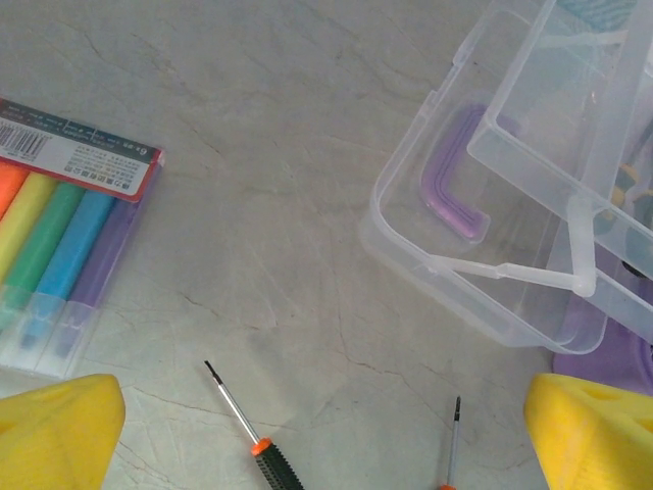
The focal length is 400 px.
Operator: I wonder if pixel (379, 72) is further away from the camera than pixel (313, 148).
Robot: yes
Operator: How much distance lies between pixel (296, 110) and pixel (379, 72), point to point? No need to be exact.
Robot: 0.09 metres
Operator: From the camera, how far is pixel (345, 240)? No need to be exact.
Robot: 0.27 metres
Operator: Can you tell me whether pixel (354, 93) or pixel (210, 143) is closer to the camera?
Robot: pixel (210, 143)
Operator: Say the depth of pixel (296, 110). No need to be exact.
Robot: 0.30 metres
